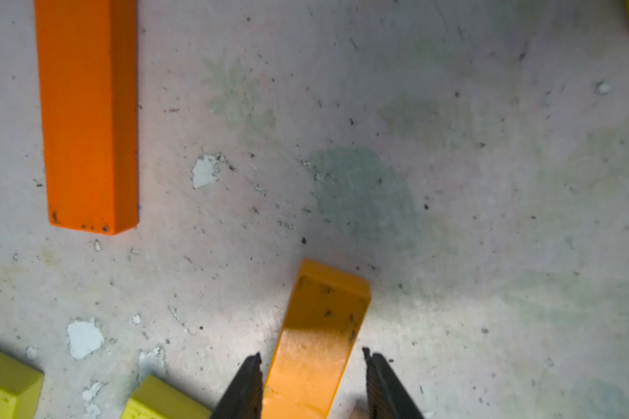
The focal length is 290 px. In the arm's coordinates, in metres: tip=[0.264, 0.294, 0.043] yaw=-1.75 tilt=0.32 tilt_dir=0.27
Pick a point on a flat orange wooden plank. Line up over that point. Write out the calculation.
Flat orange wooden plank: pixel (315, 326)
Spot straight below the gripper: (314, 337)
Error right in the image: about 0.000 m
Error up in the image: about 0.004 m
Image right, in the arm's axes = (cos(yaw), sin(yaw)) = (cos(-1.75), sin(-1.75)) = (-0.178, -0.984)
Image up, in the arm's axes = (-sin(yaw), cos(yaw)) = (0.984, -0.178)
Move = error right * image right + error up * image up = 0.000 * (-0.178, -0.984) + 0.004 * (0.984, -0.178) = (0.004, -0.001) m
Target = tip + move = (0.264, 0.294) + (0.004, -0.001) = (0.268, 0.293) m
Length of the move = sqrt(0.004^2 + (-0.001)^2) = 0.004 m
Lined up before the move (within 0.02 m)? 0.004 < 0.02, so yes
